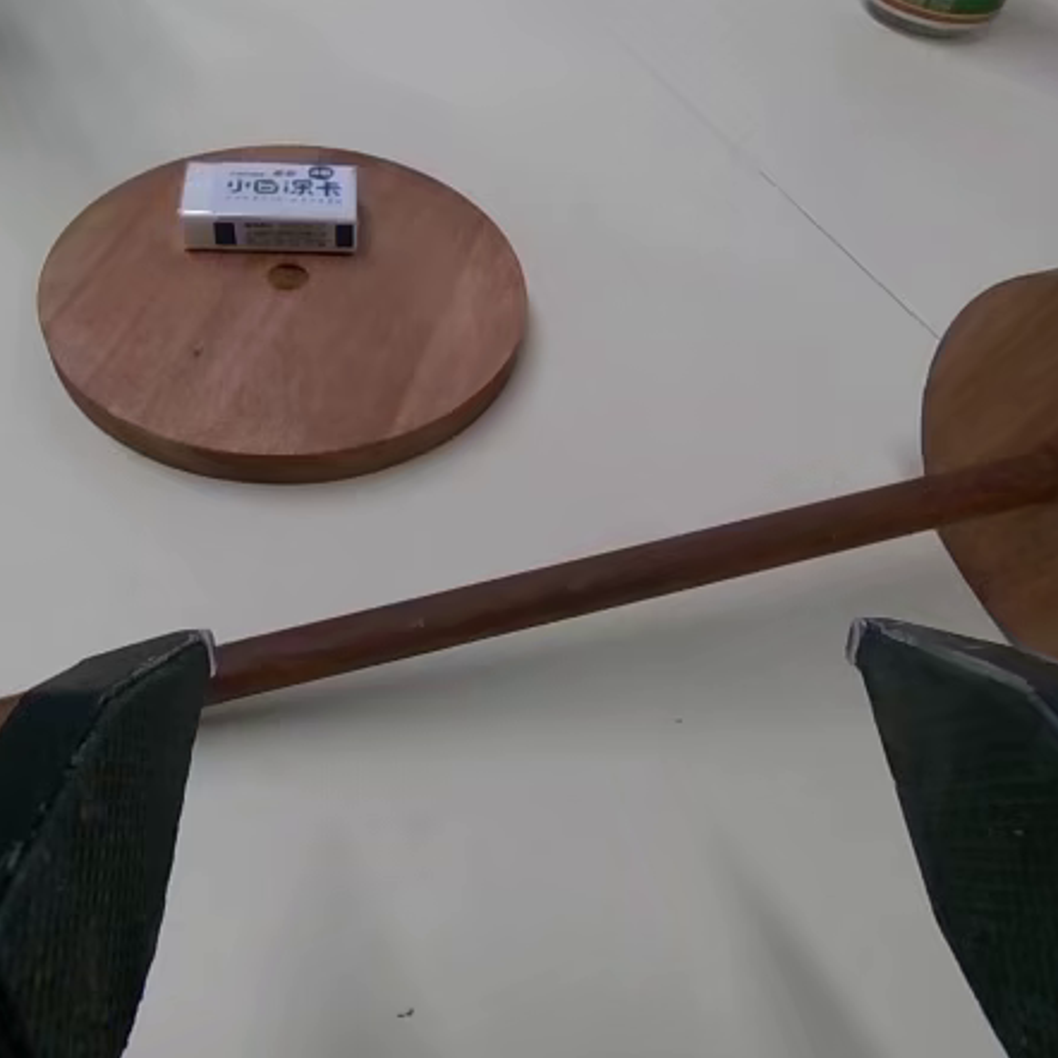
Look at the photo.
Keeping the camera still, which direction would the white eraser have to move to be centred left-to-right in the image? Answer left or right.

Right

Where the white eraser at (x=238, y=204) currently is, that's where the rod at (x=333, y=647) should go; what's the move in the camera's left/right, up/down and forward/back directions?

Left: 0.037 metres, up: 0.123 metres, forward: 0.078 metres

